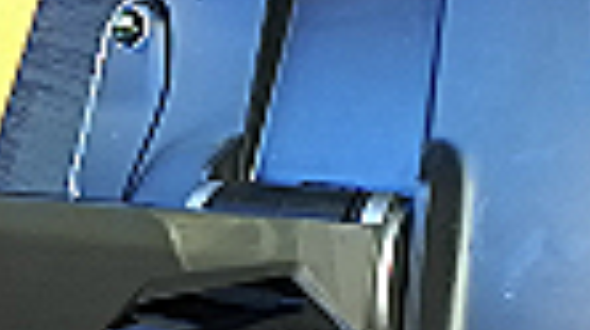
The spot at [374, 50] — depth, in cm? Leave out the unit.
49.5
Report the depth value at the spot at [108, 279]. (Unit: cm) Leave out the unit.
14.3
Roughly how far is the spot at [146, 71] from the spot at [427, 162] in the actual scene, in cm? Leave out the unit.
35.3
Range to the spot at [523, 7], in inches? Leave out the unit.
16.0
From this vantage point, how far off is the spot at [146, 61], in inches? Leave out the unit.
22.5
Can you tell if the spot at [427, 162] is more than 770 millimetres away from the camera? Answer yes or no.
No
